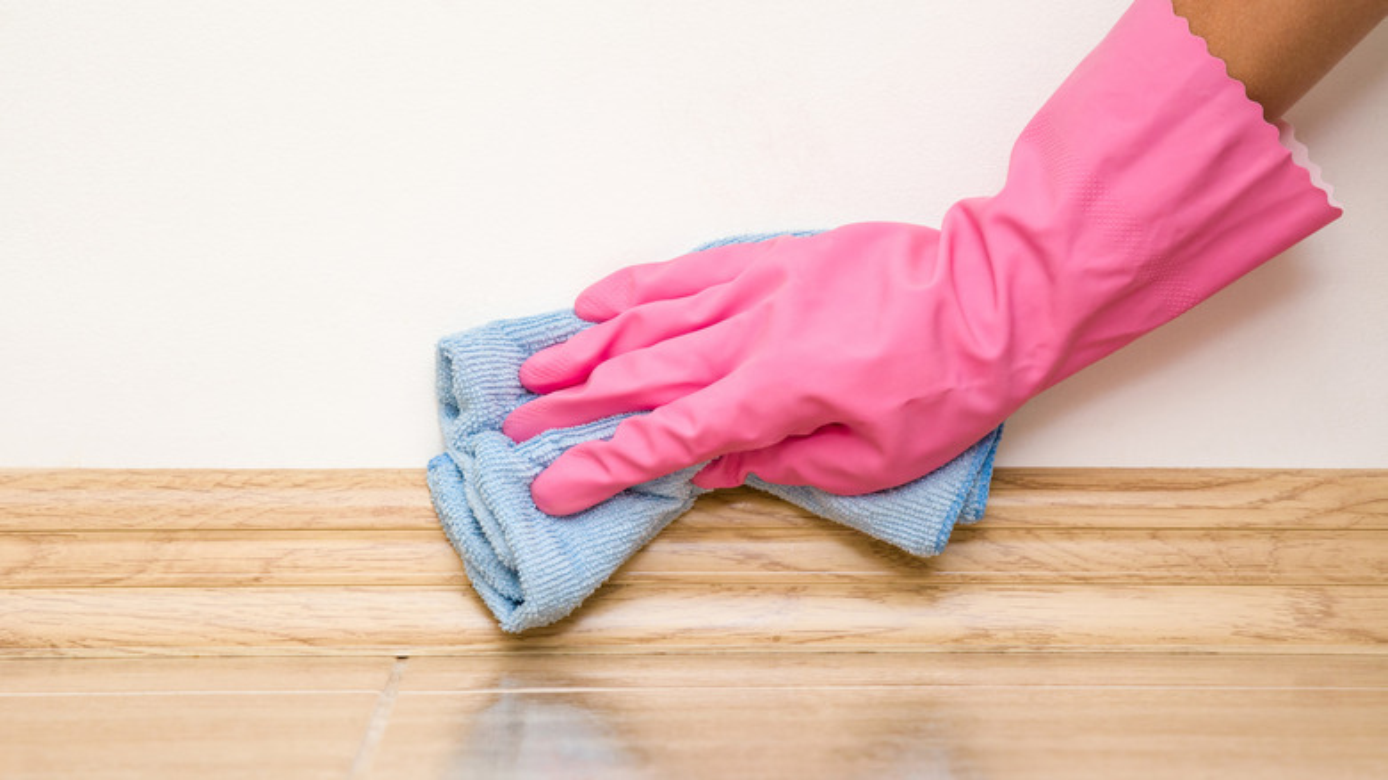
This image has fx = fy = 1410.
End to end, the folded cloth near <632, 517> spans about 18.0cm.
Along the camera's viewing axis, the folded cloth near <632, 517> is 46.1cm out.
